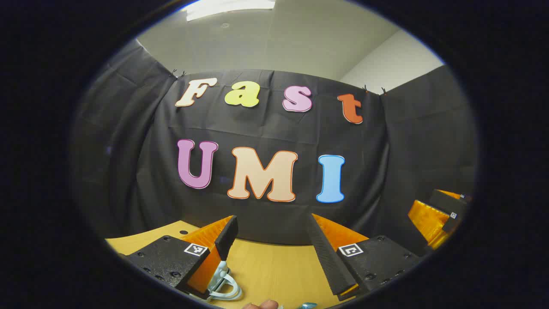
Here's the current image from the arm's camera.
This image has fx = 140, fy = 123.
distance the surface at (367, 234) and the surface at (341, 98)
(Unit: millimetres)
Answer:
Roughly 993 millimetres in a straight line.
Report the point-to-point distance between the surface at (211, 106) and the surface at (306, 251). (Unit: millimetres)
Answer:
About 1081 millimetres apart.
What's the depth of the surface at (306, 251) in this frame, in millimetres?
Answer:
Approximately 541 millimetres.
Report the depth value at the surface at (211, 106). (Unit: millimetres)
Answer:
Somewhere near 720 millimetres.
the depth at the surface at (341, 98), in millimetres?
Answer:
I'd say 777 millimetres.
